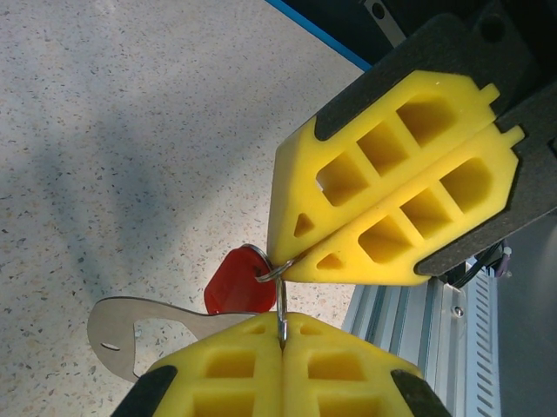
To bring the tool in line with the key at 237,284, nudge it left.
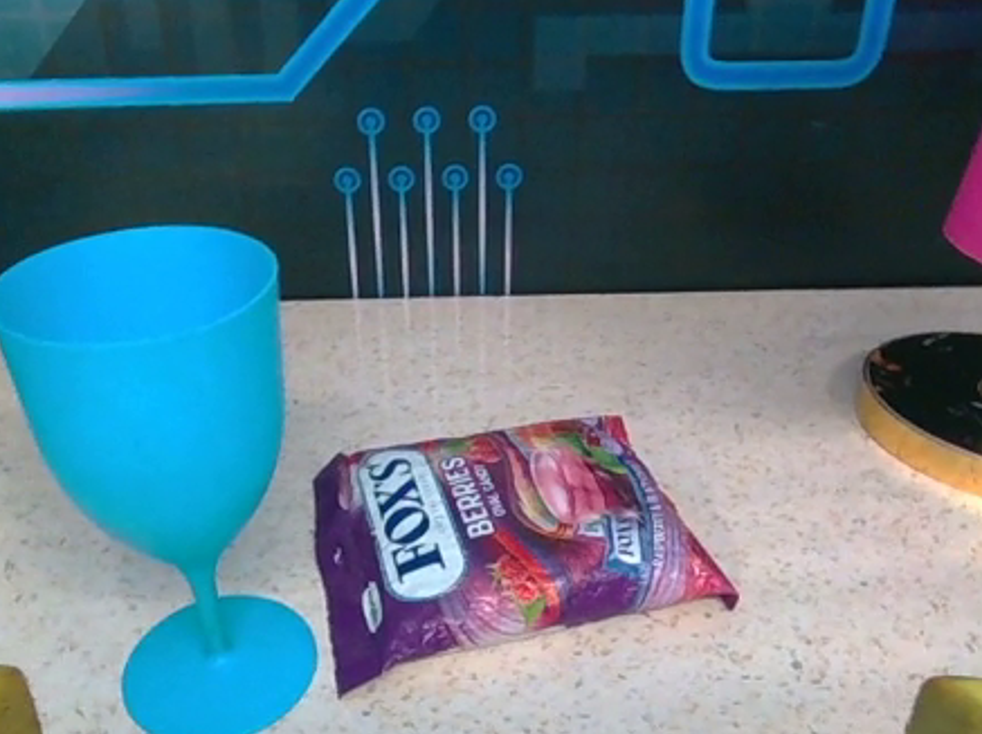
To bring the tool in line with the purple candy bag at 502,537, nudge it right.
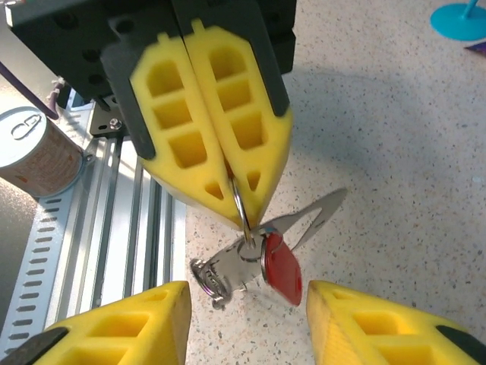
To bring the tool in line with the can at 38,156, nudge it left.
